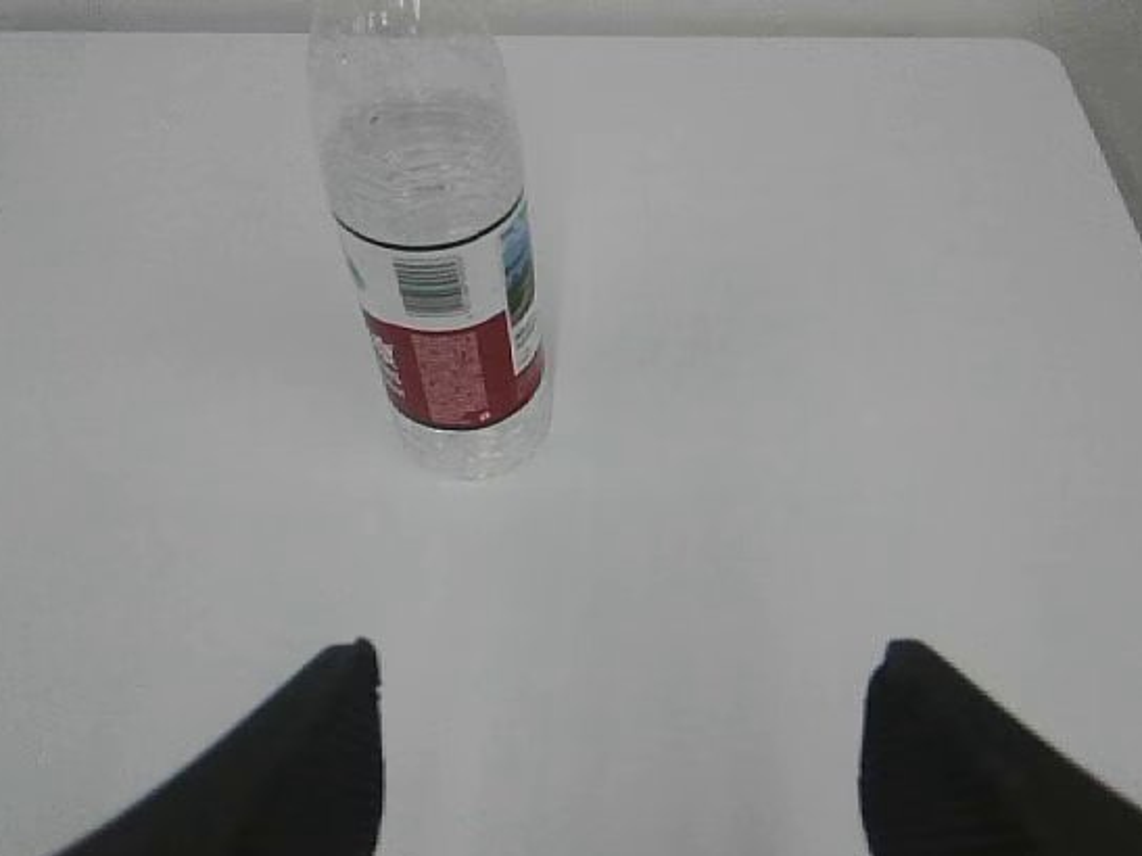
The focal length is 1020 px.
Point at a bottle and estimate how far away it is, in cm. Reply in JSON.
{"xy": [408, 88], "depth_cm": 29.3}
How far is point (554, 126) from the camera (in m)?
0.560
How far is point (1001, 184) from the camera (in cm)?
52.8
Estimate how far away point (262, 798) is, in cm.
8.4
